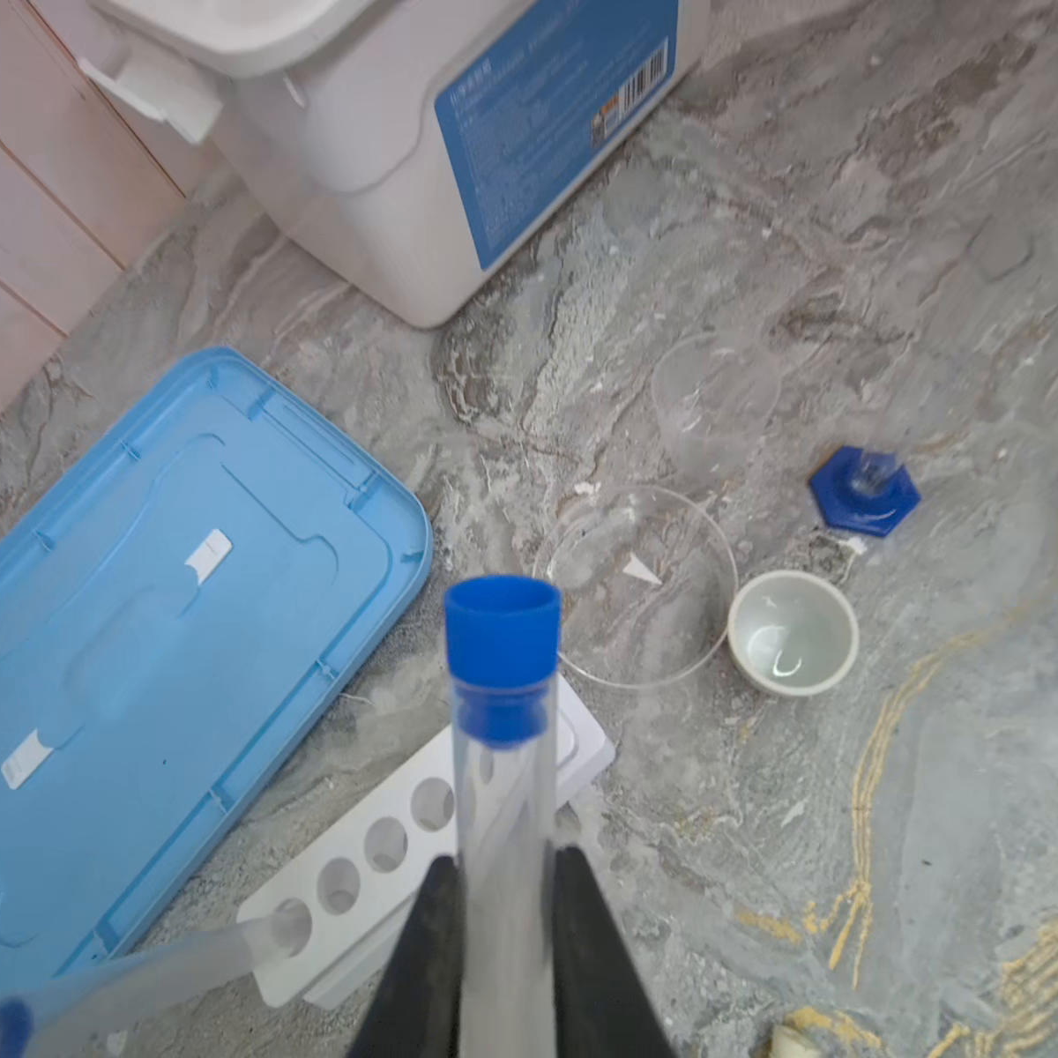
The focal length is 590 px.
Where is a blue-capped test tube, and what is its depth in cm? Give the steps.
Position in the image: (502, 1008)
Opposite edges: (457, 817), (553, 817)
Size in the image = 553 - 457 = 96 px
Real size ~ 1.4 cm
Distance = focal length * real size / size in the image = 590 * 1.4 / 96 = 8.6 cm
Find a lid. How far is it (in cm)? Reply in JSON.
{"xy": [114, 681], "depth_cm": 32.7}
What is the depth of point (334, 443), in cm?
34.6
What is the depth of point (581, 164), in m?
0.37
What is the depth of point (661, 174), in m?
0.38
